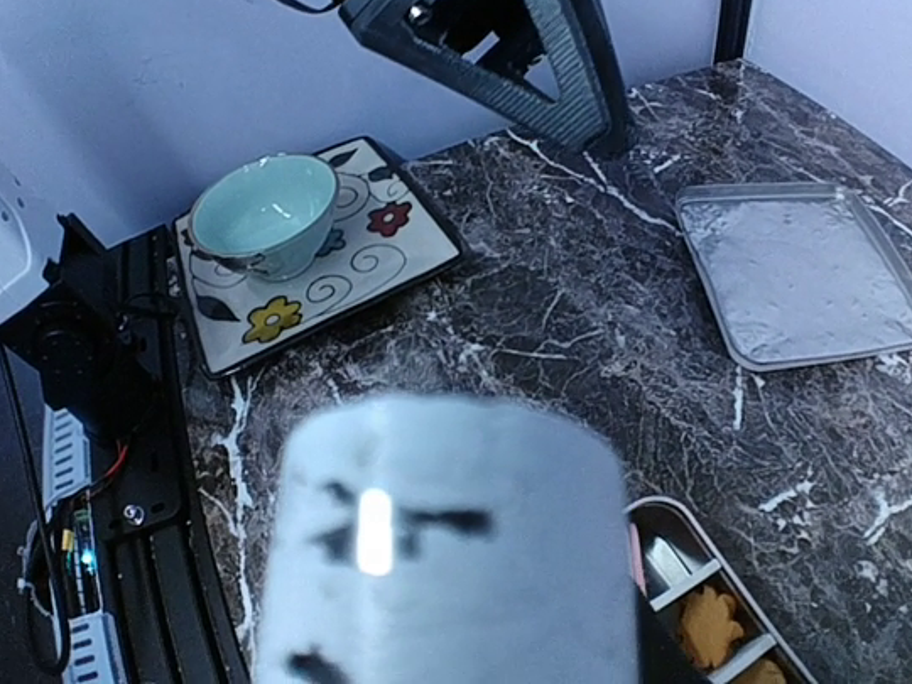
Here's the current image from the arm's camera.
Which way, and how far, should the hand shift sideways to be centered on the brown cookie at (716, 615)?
Should be 4.1 centimeters to the right.
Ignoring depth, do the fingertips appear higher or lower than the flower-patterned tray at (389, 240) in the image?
The fingertips are lower in the image.
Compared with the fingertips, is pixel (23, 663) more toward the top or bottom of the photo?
Pixel (23, 663) is closer to the bottom edge than the fingertips.
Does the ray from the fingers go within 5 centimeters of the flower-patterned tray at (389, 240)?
No
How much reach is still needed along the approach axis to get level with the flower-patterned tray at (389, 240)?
About 36.0 centimeters, forward only.
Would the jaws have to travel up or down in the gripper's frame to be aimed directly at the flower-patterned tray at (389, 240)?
It's down.
